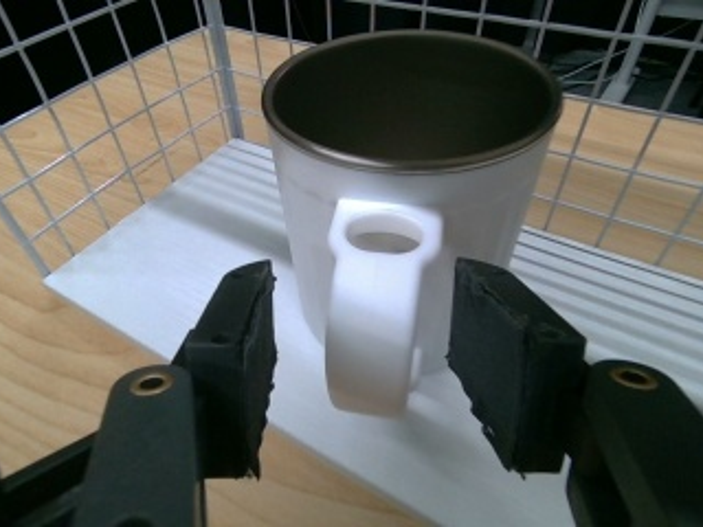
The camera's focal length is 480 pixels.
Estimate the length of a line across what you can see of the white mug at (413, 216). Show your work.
Physical size ≈ 7.3 cm
Endpoints: (291, 241), (530, 194)
Size in pixels = sqrt((530 - 291)^2 + (241 - 194)^2) = 244 px
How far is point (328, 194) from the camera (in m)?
0.126
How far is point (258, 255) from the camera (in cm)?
24.6
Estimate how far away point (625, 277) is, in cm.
22.0
